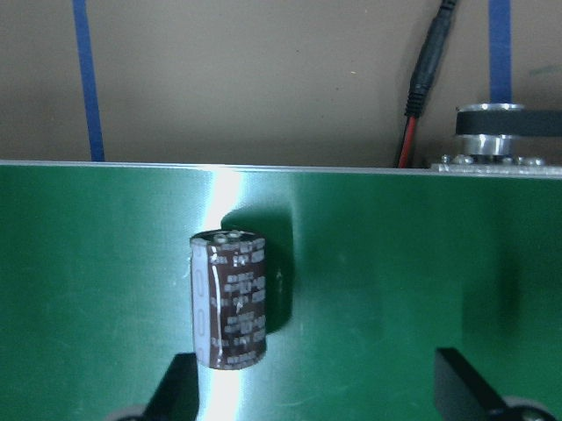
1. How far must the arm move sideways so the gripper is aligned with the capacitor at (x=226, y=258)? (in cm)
Just about 3.3 centimetres to the left.
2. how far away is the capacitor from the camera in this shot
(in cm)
Depth: 15.5 centimetres.
